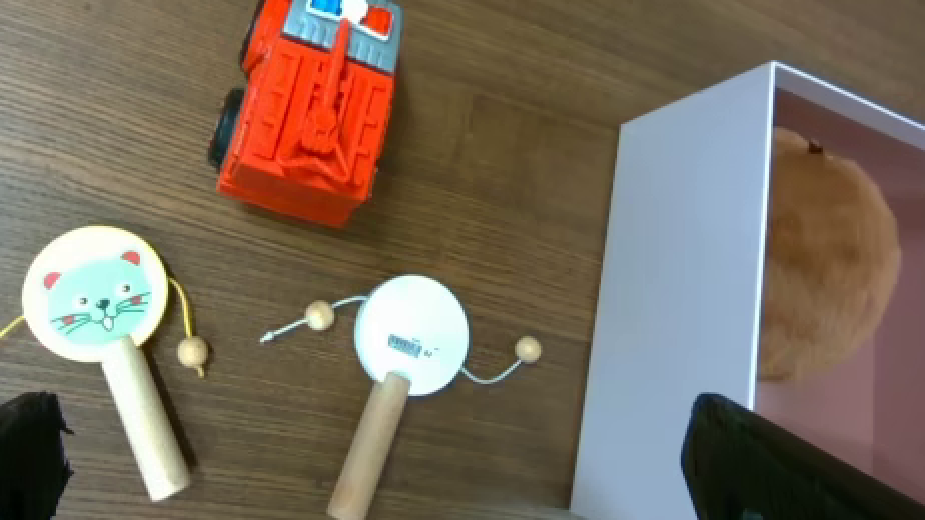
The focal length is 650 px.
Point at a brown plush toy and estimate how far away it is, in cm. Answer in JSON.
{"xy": [831, 265], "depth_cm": 24.8}
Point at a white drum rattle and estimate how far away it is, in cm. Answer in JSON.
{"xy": [413, 325], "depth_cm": 27.3}
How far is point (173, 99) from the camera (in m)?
0.269
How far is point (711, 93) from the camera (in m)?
0.280
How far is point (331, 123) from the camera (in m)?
0.211
